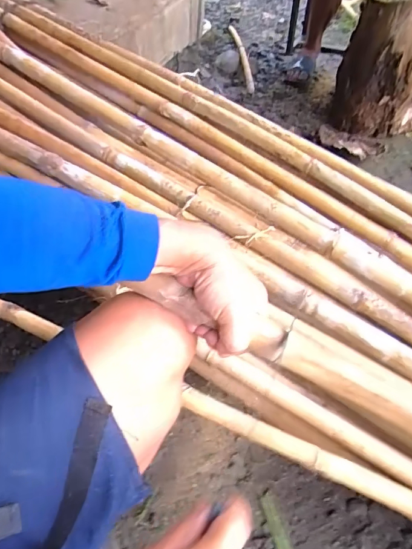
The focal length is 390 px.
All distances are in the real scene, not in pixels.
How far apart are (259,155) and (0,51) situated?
62.2 cm

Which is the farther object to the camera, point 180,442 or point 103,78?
point 103,78

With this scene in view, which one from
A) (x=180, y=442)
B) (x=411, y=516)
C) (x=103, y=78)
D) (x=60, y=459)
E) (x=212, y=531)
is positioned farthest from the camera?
(x=103, y=78)

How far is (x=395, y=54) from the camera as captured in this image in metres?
1.156

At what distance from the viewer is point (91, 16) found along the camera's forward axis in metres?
1.334

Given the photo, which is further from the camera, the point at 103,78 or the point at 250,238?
the point at 103,78

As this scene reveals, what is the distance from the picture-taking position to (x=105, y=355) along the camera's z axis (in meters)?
0.379

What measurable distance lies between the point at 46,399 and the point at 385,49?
4.118 ft

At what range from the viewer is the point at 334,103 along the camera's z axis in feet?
4.531

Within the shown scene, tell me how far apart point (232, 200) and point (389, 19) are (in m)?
0.789

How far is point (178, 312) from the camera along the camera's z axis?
405 millimetres

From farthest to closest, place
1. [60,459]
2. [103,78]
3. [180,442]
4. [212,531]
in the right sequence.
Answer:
1. [103,78]
2. [180,442]
3. [60,459]
4. [212,531]

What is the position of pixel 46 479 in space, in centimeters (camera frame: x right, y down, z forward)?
(-14.4, 18.5, 33.7)

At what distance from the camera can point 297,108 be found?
1.507 metres

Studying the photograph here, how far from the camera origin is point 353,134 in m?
1.357

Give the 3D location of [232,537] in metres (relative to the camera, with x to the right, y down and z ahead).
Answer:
(0.018, 0.189, 0.277)

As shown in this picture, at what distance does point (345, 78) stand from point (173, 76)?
67.3cm

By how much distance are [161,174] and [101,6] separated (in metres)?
1.011

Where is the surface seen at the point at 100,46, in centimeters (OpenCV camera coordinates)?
(-24.1, -51.0, 88.8)

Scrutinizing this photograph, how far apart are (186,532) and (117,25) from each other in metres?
1.449

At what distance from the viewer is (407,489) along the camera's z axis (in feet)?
1.667

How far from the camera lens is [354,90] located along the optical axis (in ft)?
4.155
